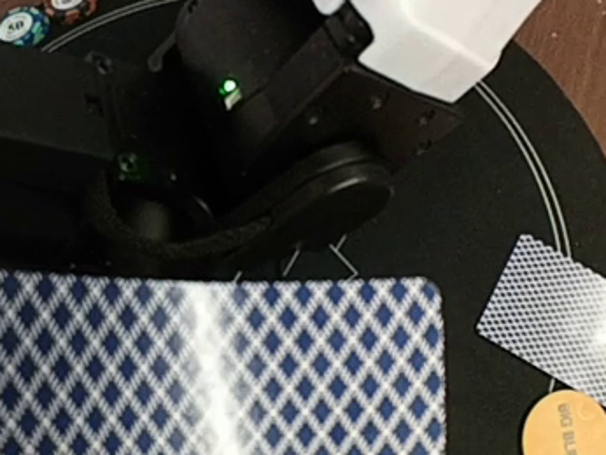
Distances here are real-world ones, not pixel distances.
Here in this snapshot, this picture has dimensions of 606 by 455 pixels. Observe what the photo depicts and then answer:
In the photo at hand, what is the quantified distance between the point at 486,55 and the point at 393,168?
0.044 meters

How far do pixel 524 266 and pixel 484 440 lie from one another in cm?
9.1

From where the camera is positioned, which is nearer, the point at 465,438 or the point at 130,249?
the point at 130,249

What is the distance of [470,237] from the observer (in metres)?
0.304

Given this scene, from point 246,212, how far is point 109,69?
0.061 metres

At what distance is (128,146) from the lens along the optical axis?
6.15 inches

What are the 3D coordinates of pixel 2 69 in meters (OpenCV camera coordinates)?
(-0.077, -0.042, 0.135)

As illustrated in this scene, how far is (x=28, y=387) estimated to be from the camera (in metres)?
0.065

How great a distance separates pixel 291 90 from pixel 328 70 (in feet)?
0.037

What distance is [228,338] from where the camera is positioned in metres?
0.072

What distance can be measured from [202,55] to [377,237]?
163 millimetres

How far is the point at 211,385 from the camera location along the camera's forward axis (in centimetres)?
7.1

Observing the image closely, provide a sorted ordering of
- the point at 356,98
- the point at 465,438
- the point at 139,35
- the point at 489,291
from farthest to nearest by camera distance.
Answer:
1. the point at 139,35
2. the point at 489,291
3. the point at 465,438
4. the point at 356,98

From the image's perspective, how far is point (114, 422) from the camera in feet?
0.221

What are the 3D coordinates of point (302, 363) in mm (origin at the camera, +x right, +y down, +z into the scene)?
(0, 17, 74)

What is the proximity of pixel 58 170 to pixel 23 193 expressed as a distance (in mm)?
13

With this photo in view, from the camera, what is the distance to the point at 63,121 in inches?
5.57

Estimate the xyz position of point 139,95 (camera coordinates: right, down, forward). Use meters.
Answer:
(-0.049, -0.040, 0.170)

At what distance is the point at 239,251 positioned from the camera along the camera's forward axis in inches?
6.48

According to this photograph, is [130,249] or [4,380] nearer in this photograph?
[4,380]

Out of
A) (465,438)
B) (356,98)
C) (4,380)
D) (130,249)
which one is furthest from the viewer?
(465,438)

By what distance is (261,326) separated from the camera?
7.3 centimetres
